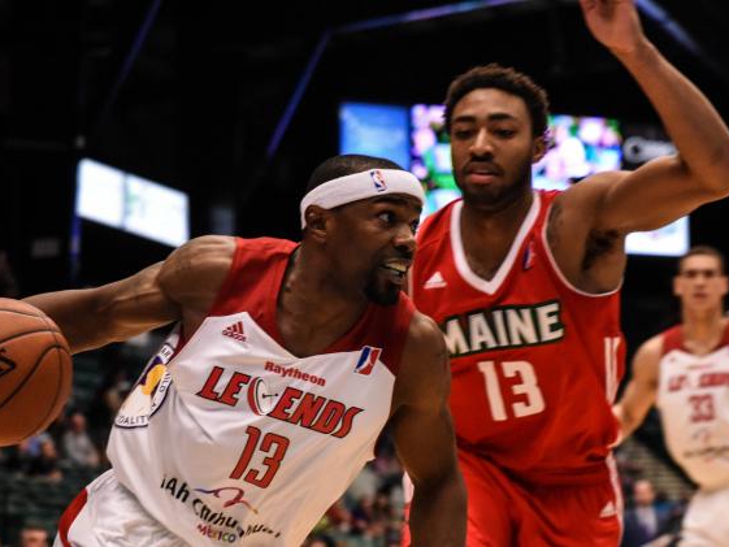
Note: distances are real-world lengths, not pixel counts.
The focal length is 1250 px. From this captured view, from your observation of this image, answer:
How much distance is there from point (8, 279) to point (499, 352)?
1127 cm

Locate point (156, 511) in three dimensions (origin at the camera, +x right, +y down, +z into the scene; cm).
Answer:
(-60, 69, 362)

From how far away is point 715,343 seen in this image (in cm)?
729

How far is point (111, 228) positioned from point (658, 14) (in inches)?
370

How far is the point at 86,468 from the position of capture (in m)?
12.2

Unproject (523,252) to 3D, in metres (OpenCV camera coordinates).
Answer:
(0.55, -0.07, 4.33)

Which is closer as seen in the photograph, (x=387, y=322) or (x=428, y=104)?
(x=387, y=322)

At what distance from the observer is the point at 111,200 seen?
65.9ft

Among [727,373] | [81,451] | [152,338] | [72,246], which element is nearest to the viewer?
[727,373]

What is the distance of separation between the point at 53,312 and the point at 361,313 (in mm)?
946

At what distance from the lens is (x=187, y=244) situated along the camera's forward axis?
3792mm

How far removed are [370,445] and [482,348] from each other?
25.2 inches

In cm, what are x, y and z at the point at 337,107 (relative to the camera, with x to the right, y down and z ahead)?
(-50, -307, 2300)

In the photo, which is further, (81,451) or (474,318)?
(81,451)

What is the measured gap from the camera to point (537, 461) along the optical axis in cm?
441

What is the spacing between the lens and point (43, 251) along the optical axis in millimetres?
16650

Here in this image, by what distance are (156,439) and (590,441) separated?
160cm

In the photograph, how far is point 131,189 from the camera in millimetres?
20900

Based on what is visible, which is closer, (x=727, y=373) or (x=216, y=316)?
(x=216, y=316)

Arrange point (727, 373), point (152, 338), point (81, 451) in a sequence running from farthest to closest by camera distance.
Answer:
point (152, 338), point (81, 451), point (727, 373)

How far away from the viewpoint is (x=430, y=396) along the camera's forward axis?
379 centimetres

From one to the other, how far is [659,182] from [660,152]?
1891 centimetres

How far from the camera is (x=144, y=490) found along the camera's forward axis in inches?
144
